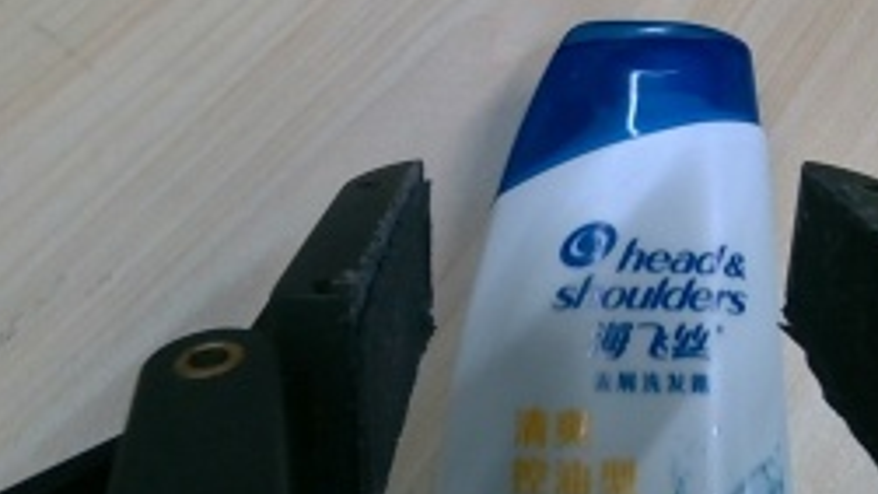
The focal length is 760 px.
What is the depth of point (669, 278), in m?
0.13
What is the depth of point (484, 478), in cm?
11.9
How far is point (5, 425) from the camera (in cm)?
14.3
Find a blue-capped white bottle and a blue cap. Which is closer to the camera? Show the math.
Blue-capped white bottle: at (613, 485), depth ≈ 11.3 cm
Blue cap: at (641, 78), depth ≈ 14.5 cm
Comparison: 11.3 < 14.5
Closer to the camera: blue-capped white bottle
